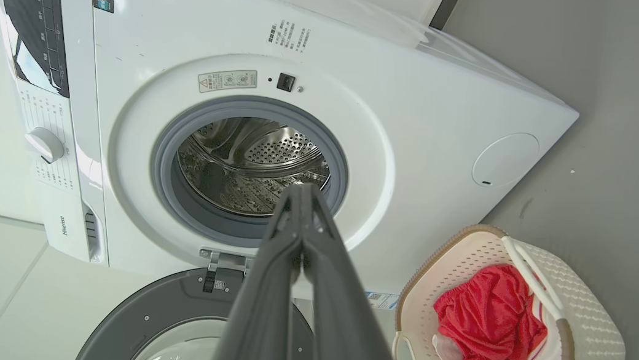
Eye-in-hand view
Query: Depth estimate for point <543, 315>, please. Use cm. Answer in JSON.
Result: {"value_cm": 46.7}
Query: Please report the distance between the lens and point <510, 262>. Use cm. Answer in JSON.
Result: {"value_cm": 54.9}
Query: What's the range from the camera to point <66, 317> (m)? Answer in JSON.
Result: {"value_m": 1.006}
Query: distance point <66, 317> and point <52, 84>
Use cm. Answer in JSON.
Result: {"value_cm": 104.1}
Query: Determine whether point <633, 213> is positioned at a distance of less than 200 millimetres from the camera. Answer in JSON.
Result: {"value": false}
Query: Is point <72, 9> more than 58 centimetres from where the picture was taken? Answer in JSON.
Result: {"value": false}
